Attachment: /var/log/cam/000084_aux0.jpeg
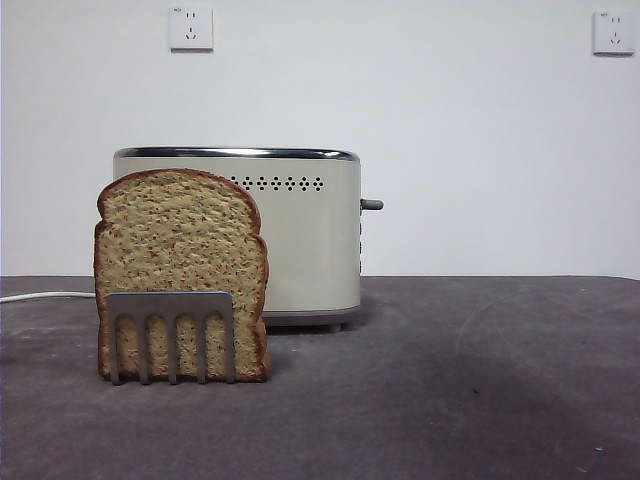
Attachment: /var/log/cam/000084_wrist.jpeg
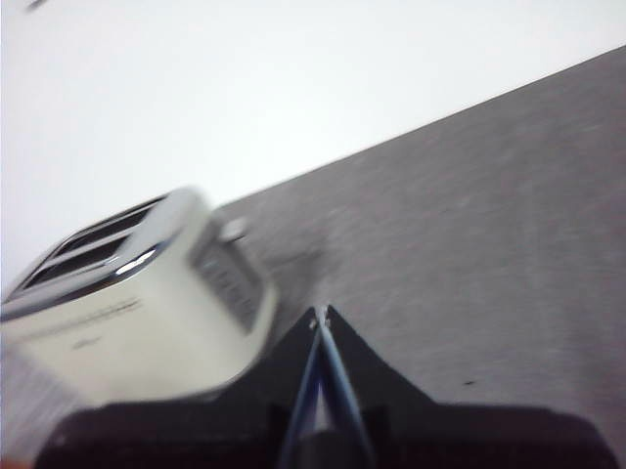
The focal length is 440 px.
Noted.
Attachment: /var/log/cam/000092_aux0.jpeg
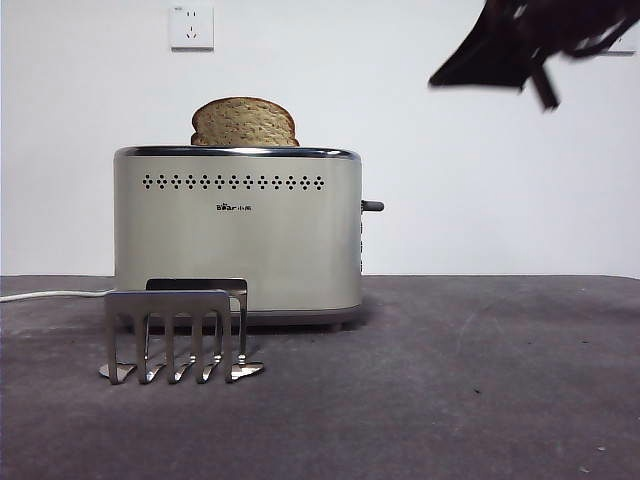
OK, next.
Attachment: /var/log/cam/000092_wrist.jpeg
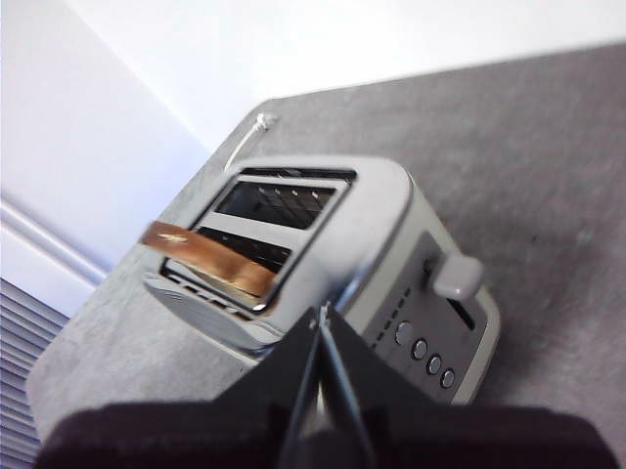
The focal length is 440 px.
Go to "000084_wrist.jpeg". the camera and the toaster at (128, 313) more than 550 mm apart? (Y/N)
N
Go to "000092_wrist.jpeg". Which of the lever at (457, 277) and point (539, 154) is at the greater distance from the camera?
point (539, 154)
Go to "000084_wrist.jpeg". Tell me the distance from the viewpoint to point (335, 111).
765 mm
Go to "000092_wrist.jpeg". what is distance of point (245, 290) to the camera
270 mm
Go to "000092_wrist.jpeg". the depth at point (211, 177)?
900 mm
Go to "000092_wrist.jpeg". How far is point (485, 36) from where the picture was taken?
579 mm
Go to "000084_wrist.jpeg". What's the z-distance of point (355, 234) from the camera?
586 mm
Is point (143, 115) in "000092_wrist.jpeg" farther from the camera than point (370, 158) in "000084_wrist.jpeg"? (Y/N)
Y
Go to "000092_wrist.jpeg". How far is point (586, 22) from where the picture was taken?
491 mm
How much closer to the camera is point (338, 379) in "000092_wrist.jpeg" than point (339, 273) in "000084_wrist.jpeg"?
439 mm
